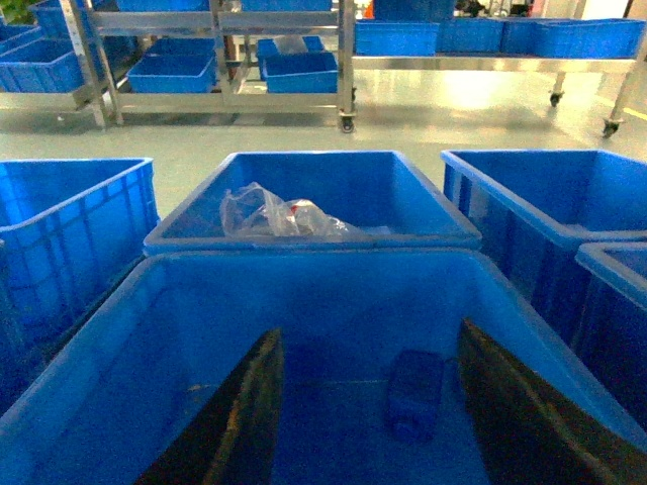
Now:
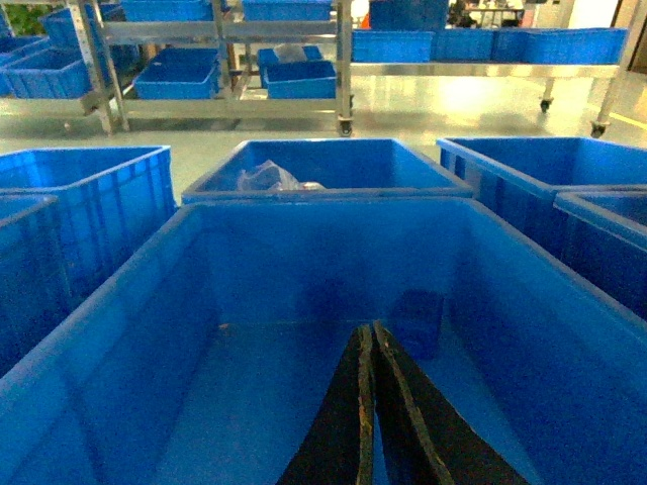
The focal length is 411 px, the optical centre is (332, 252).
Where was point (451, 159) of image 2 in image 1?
[456, 179]
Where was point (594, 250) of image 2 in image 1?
[625, 323]
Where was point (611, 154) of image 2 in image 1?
[632, 172]
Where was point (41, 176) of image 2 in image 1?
[15, 191]
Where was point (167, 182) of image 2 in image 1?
[149, 198]
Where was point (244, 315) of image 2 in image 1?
[218, 375]
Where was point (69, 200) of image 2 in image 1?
[22, 240]
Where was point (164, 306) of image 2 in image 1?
[107, 403]
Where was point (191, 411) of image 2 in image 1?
out of view
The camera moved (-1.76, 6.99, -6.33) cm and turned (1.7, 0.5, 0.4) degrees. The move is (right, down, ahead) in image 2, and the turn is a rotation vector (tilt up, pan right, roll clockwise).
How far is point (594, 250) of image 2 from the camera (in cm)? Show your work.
Match in image 1: (625, 323)
Lens distortion: small
With the camera's turn undone = (625, 323) rotated by (-1.7, -0.5, -0.4) degrees = (622, 333)
Disparity in y = 333 - 250 = 83 px
Pixels from centre = 333 - 252 = 81 px
Depth = (focal length * move down - pixels from centre * move ahead) / disparity = (411 * 6.99 - 81 * (-6.33)) / 83 = (2872.89 - (-512.73)) / 83 = 3385.62 / 83 = 40.8 cm
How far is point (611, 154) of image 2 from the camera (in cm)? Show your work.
Match in image 1: (632, 172)
Lens distortion: small
With the camera's turn undone = (632, 172) rotated by (-1.7, -0.5, -0.4) degrees = (624, 183)
Disparity in y = 183 - 154 = 29 px
Pixels from centre = 183 - 252 = -69 px
Depth = (focal length * move down - pixels from centre * move ahead) / disparity = (411 * 6.99 - (-69) * (-6.33)) / 29 = (2872.89 - 436.77) / 29 = 2436.12 / 29 = 84.0 cm
